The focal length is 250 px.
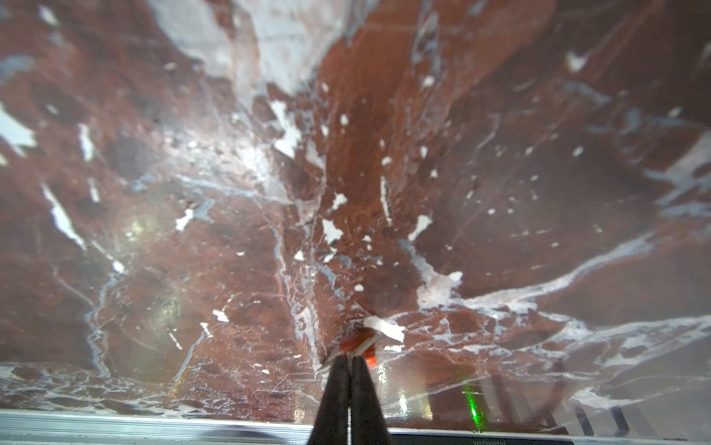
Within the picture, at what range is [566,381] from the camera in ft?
0.52

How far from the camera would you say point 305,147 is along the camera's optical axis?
63 mm

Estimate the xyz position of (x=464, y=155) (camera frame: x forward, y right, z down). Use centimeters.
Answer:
(6.5, 3.1, -1.7)

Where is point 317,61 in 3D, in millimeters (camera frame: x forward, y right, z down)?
(52, -6, -32)

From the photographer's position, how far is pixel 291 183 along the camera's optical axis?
0.228 feet

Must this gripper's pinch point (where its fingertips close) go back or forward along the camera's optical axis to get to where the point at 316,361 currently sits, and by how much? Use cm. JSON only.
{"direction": "forward", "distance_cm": 4.4}

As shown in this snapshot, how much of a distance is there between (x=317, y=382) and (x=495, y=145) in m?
0.15

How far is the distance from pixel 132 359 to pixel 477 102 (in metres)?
0.19

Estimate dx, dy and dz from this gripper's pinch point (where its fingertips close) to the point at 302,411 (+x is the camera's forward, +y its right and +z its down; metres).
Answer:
(0.095, -0.032, 0.082)

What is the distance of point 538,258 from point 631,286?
0.159ft

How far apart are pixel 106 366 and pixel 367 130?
0.19 metres

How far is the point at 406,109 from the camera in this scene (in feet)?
0.19

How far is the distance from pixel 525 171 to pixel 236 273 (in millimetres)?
98

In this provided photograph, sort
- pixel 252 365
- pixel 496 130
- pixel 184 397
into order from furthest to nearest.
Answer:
pixel 184 397 → pixel 252 365 → pixel 496 130

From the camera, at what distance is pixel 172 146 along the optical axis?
0.206ft

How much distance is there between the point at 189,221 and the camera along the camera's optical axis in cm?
7.8

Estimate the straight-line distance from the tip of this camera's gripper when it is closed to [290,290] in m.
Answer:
0.03

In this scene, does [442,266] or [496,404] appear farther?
[496,404]

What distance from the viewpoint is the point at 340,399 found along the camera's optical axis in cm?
7.0

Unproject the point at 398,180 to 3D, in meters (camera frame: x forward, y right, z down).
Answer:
(0.069, 0.014, -0.011)

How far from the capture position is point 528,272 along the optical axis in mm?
94

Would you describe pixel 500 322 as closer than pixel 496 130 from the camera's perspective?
No

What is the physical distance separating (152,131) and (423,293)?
10.0 cm

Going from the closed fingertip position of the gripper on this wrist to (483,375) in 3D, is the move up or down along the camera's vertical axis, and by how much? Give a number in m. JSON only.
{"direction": "down", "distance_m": 0.035}

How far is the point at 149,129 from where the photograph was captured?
6.0 cm

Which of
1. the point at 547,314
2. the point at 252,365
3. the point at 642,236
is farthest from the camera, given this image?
the point at 252,365

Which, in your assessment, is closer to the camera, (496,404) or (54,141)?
(54,141)
